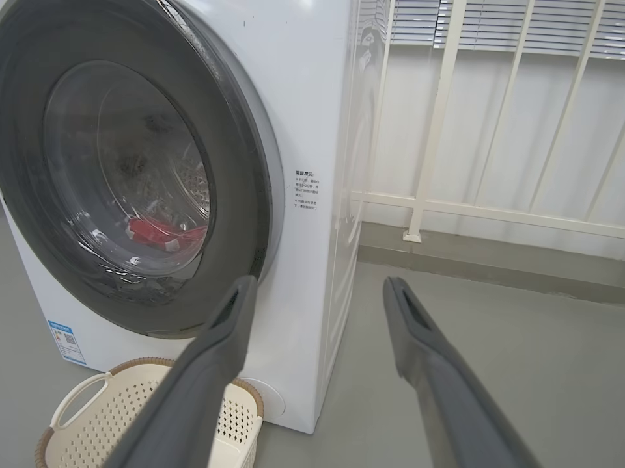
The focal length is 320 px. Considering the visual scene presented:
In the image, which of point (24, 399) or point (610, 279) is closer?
point (24, 399)

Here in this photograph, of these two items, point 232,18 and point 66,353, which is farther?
point 66,353

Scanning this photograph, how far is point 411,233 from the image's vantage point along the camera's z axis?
1.197 m

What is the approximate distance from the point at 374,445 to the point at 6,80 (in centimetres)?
80.1

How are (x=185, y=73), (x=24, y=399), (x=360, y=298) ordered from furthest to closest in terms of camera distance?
(x=360, y=298), (x=24, y=399), (x=185, y=73)

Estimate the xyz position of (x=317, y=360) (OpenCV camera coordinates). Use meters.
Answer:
(0.008, 0.194, 0.486)

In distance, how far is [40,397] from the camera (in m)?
0.619

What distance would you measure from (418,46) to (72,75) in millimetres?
1003

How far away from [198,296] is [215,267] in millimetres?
57

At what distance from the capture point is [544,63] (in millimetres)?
1001

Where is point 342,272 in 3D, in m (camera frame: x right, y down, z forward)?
(0.054, 0.070, 0.579)

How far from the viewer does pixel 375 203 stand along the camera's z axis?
1192 mm

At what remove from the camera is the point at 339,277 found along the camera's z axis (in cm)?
55.4

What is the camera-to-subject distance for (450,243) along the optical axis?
3.979ft

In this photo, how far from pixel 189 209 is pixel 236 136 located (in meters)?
0.244

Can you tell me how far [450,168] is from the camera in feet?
3.875

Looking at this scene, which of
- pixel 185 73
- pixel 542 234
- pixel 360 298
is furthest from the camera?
pixel 542 234

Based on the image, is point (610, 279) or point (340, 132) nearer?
point (340, 132)

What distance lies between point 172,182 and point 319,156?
27.1cm

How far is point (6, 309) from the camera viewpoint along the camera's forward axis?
858 mm

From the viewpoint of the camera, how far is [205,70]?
30.9cm

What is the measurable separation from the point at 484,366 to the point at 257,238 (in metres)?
0.678

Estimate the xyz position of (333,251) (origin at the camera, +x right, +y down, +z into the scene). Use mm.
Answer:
(29, 24, 441)
